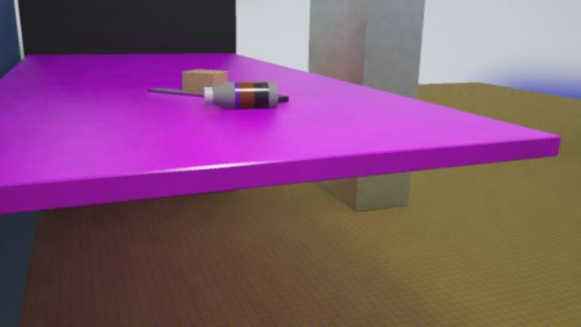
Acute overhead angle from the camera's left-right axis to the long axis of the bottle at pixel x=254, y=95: 12 deg
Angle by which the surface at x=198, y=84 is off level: 90 deg
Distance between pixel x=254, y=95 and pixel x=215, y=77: 0.222 metres
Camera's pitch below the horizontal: 16 deg
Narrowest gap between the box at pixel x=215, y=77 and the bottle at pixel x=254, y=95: 0.163 metres
